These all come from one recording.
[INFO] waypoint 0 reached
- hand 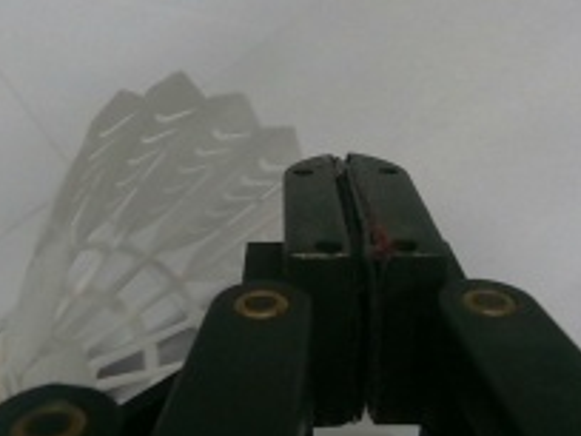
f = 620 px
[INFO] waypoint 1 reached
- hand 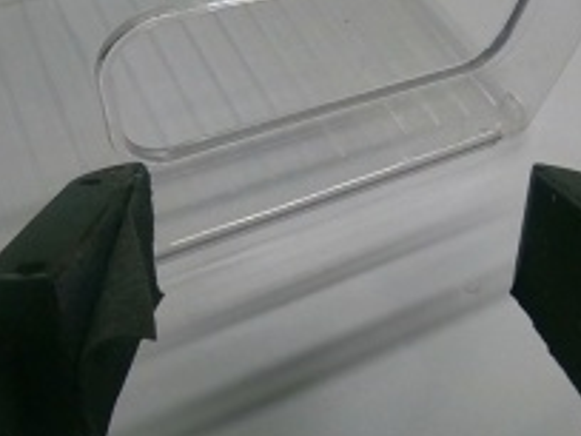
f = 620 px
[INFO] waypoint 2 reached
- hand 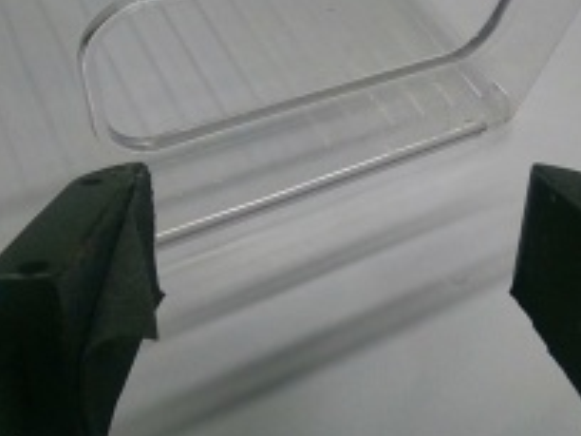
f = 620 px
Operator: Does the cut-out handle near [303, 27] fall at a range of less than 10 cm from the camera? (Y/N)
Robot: N
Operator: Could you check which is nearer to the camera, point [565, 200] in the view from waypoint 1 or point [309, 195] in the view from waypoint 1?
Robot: point [565, 200] in the view from waypoint 1
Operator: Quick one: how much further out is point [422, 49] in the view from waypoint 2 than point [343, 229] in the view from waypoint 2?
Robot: 3.9 cm
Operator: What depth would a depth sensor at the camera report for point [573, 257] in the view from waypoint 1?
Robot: 9.3 cm
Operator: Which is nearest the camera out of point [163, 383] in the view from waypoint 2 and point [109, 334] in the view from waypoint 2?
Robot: point [109, 334] in the view from waypoint 2
